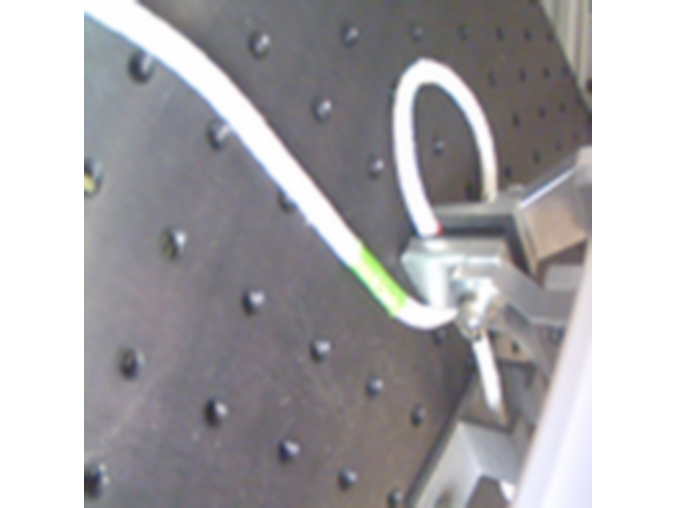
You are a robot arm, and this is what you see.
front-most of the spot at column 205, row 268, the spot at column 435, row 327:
The spot at column 205, row 268
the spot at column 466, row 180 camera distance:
17 cm
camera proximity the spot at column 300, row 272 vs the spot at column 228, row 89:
The spot at column 228, row 89
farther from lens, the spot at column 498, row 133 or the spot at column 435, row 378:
The spot at column 498, row 133
